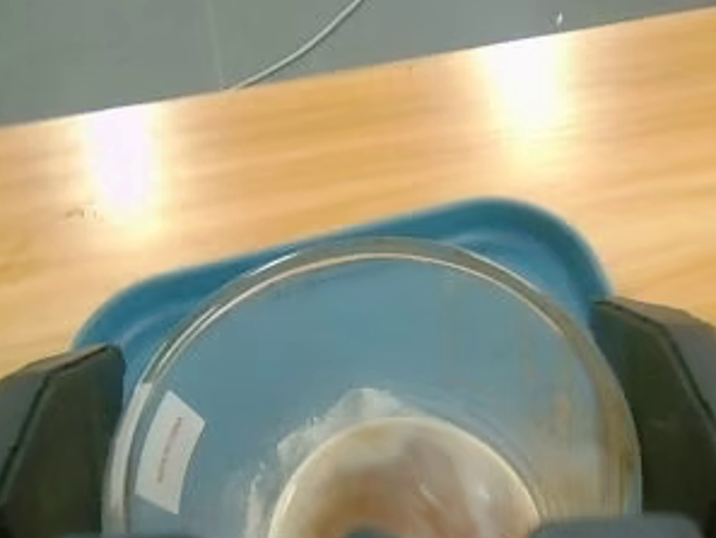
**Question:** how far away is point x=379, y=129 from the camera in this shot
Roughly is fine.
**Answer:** ~28 cm

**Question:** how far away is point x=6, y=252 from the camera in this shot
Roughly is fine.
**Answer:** ~25 cm

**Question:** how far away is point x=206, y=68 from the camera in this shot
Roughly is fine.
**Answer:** ~141 cm

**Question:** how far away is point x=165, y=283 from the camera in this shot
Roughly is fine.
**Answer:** ~23 cm

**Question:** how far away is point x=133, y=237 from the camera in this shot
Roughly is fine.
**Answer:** ~26 cm

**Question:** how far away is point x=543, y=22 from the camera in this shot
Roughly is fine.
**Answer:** ~143 cm

